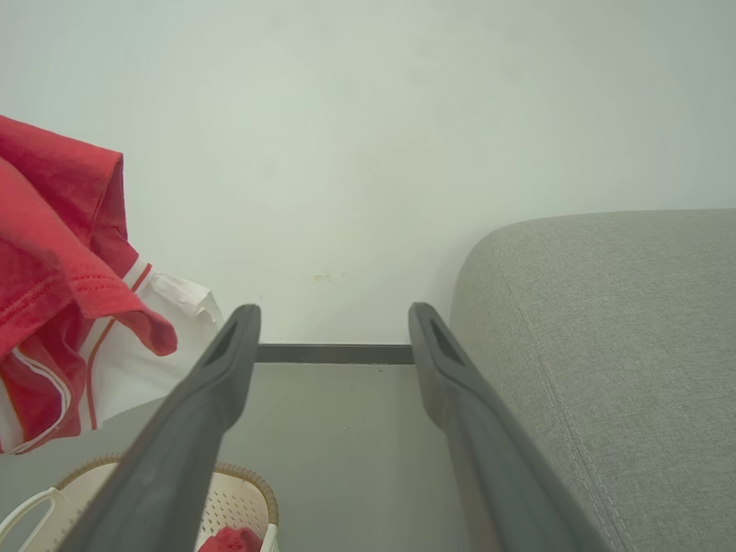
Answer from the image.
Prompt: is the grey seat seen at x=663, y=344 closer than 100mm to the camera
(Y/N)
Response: N

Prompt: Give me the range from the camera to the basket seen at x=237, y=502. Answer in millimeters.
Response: Approximately 441mm

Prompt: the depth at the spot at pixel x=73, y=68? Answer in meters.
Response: Approximately 0.562m

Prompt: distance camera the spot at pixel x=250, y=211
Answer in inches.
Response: Approximately 25.6in

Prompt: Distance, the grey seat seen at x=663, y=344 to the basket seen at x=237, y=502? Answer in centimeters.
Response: Approximately 48.0cm

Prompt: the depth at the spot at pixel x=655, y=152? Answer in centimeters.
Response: Approximately 53.8cm

